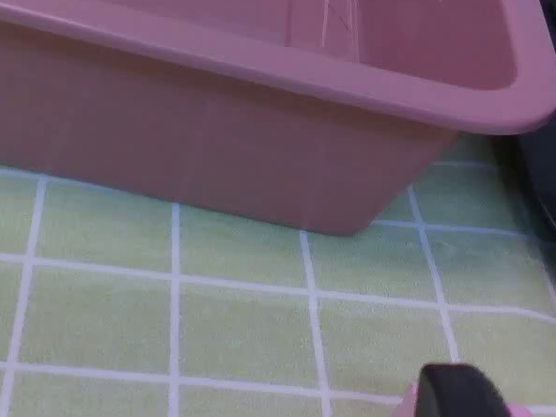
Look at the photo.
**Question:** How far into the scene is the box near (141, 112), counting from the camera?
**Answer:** Looking through the camera, the box near (141, 112) is about 10.0 in away.

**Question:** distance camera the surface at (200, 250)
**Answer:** The depth of the surface at (200, 250) is 11.4 in.

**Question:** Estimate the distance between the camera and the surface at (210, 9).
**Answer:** The surface at (210, 9) lies at roughly 15.6 in from the camera.

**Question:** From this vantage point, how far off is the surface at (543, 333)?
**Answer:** In camera coordinates, the surface at (543, 333) has a depth of 12.1 in.

